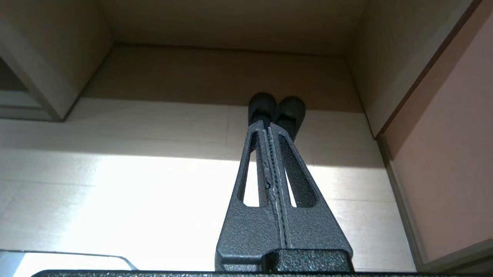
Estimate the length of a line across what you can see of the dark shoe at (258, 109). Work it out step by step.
True size ≈ 10.3 cm
Endpoints: (248, 107), (274, 112)
Size in pixels = sqrt((274 - 248)^2 + (112 - 107)^2) = 26 px
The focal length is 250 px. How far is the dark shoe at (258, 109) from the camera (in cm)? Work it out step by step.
Distance = focal length * true size / size in pixels = 250 * 10.3 / 26 = 99.0 cm
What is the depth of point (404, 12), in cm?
76.1
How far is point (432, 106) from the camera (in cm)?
65.1
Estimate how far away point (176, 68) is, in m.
1.124
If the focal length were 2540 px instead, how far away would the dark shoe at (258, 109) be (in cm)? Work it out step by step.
Distance = focal length * true size / size in pixels = 2540 * 10.3 / 26 = 1006.2 cm
